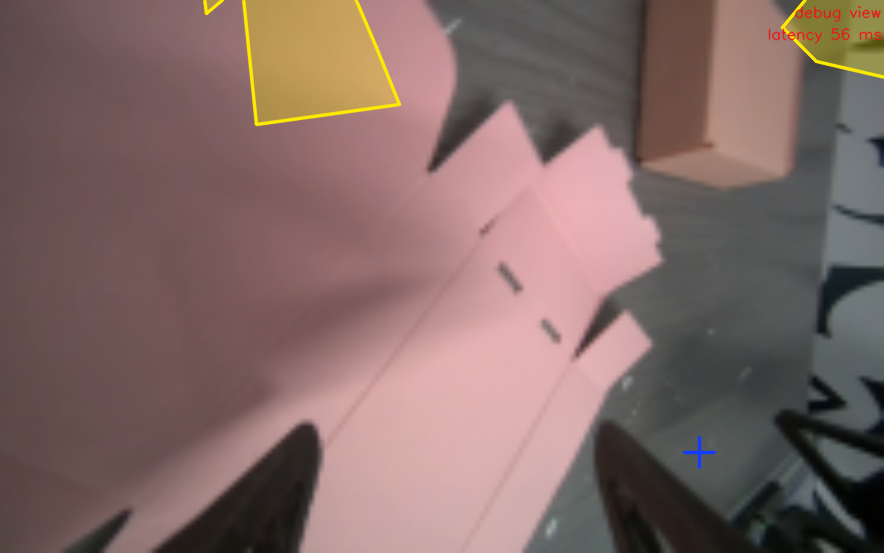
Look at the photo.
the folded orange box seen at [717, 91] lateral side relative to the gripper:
right
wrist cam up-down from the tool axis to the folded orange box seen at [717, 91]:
up: 3.6 inches
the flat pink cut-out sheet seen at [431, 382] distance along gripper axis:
1.8 inches
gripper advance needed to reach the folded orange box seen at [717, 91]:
5.4 inches
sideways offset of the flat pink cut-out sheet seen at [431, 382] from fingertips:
left: 0.4 inches
